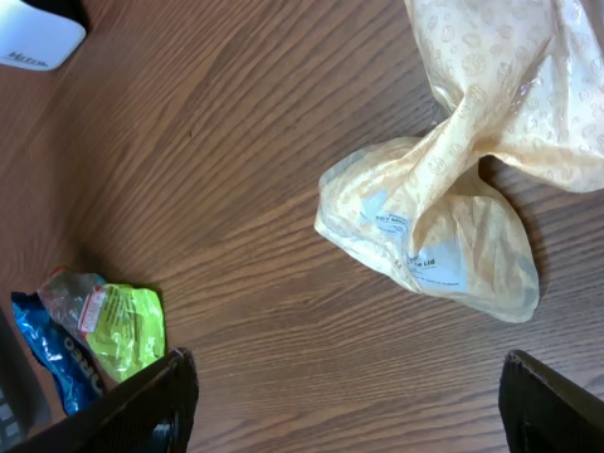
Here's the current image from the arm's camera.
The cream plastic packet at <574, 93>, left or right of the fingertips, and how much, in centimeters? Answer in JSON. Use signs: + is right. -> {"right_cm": 9.0}
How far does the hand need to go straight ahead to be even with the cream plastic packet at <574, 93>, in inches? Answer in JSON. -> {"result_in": 3.8}
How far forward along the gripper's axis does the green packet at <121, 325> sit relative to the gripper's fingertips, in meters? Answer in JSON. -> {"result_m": 0.263}
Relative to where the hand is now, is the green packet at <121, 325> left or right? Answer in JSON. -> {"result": "left"}
